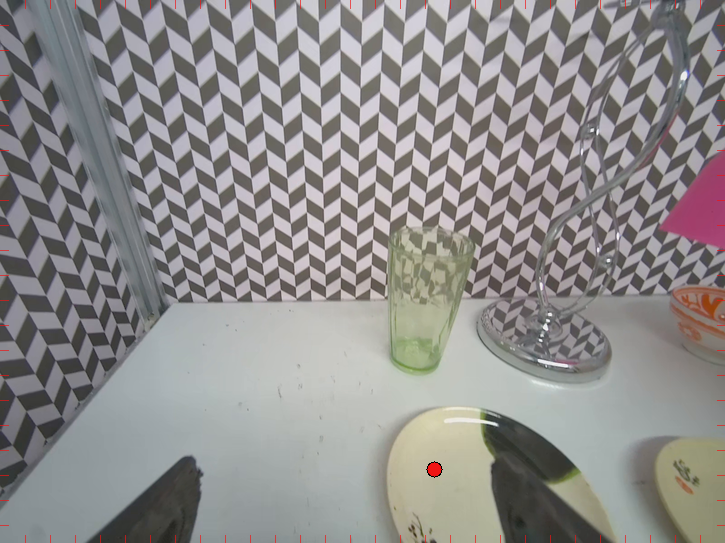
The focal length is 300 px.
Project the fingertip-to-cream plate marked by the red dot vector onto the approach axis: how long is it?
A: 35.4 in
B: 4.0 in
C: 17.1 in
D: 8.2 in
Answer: B
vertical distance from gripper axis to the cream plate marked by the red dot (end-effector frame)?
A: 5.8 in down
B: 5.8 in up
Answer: A
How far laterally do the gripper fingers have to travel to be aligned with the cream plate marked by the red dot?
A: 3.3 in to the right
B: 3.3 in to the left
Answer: A
